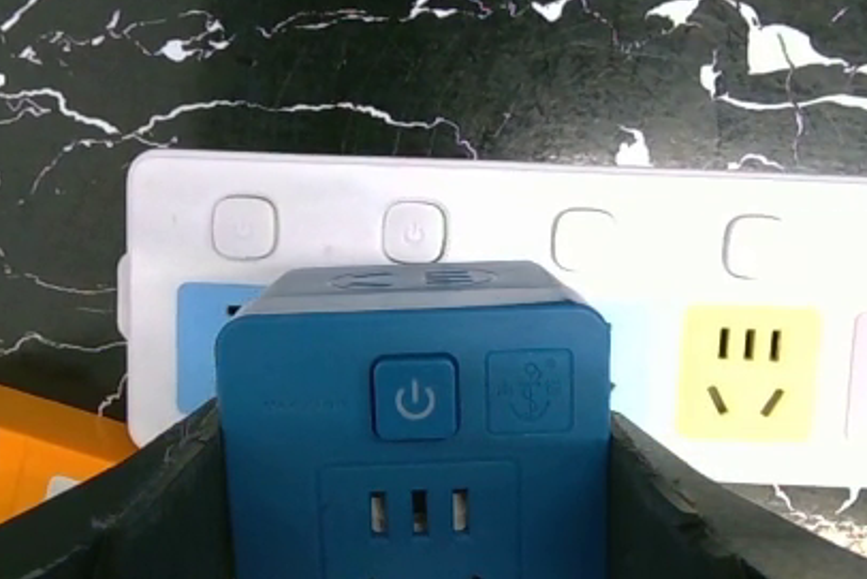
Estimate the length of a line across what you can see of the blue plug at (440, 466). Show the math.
Physical size ≈ 5.7 cm
Opposite edges: (227, 475), (605, 460)
Apparent size = √((605 − 227)² + (475 − 460)²) = 378 px
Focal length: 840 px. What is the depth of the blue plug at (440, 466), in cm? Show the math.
Depth = focal length × physical size / apparent size = 840 × 5.7 / 378 = 12.7 cm
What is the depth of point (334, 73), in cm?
23.1
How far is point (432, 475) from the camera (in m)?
0.126
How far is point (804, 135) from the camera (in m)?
0.228
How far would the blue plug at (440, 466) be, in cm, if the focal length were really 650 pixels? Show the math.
Depth = focal length × physical size / apparent size = 650 × 5.7 / 378 = 9.8 cm
